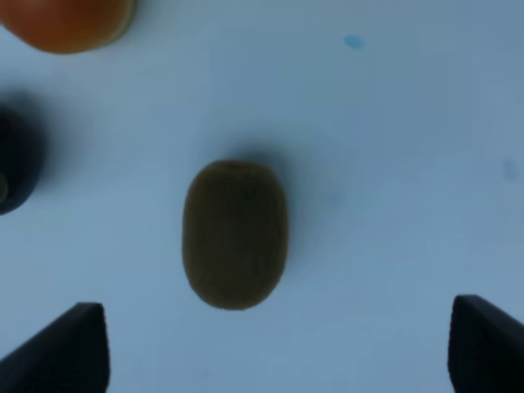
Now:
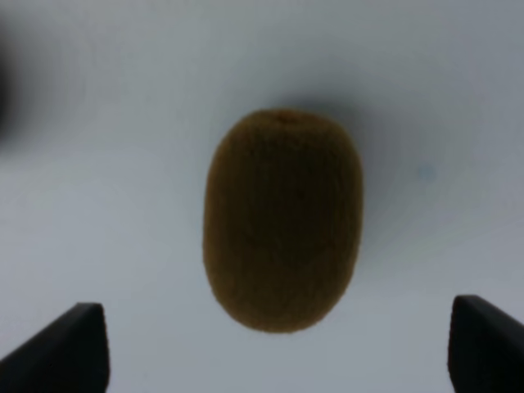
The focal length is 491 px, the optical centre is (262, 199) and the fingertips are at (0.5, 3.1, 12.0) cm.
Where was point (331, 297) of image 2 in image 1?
[269, 284]
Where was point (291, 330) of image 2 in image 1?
[242, 307]
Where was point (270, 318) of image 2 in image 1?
[227, 298]
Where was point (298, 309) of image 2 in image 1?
[246, 292]
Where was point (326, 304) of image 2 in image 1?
[266, 289]
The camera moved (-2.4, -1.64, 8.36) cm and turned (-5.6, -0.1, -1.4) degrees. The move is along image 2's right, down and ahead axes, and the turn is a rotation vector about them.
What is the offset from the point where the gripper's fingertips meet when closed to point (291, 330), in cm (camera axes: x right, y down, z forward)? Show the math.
Match in image 1: (242, 307)
Lens distortion: small
With the camera's turn undone = (242, 307) rotated by (5.6, 0.1, 1.4) degrees = (241, 257)
Parallax in y = 257 - 330 = -73 px
Pixels from centre = 257 - 199 = 58 px
Depth = (focal length × move down - pixels from centre × move ahead) / parallax = (491 × (-1.64) - 58 × 8.36) / (-73) = (-805.24 - 484.88) / (-73) = -1290.12 / (-73) = 17.7 cm
Right of the camera = (x - centre x) × depth / focal length = (291 - 262) × 17.7 / 491 = 1.0 cm
Down from the camera = (y - centre y) × depth / focal length = (330 - 199) × 17.7 / 491 = 4.7 cm
From the fingertips = (right, down, depth) - fingertips = (1.0, 4.7, 17.7) - (0.5, 3.1, 12.0) = (0.5, 1.6, 5.7) cm
Between the fingers? no
